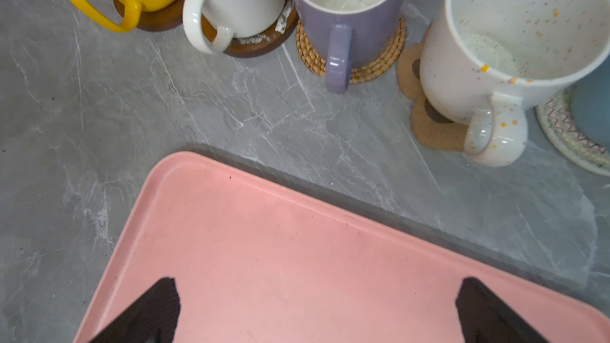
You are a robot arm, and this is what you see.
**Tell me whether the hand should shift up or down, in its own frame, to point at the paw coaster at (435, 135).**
down

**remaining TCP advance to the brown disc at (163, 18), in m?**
0.256

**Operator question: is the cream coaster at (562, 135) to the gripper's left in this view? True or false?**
false

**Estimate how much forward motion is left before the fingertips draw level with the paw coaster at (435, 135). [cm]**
15.0

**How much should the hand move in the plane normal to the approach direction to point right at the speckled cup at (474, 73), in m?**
0.088 right / 0.042 up

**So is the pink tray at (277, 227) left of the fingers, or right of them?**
left

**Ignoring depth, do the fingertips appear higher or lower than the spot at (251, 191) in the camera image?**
lower

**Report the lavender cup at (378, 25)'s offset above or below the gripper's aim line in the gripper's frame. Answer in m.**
0.059 up

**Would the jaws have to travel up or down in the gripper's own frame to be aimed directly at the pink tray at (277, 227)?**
down

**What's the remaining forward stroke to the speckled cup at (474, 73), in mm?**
94

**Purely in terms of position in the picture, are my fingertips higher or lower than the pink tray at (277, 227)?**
lower

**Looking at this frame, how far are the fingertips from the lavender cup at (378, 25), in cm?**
16.5

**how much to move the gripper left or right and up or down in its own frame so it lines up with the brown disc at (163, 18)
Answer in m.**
0.162 left / 0.051 up

